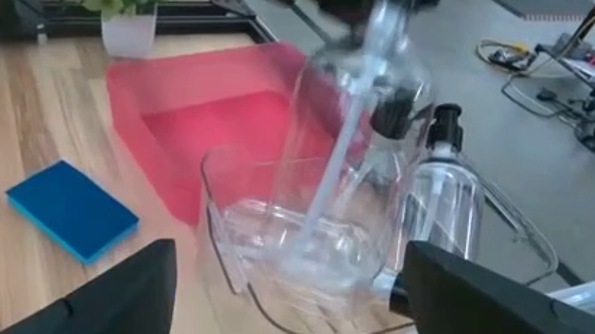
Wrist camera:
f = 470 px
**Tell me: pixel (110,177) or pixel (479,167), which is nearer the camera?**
Pixel (110,177).

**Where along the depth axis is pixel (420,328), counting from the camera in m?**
0.10m.

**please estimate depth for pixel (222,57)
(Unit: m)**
0.59m.

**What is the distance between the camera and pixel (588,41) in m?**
3.71m.

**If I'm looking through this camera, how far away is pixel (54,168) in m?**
0.42m.

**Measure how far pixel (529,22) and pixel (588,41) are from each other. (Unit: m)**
0.56m.

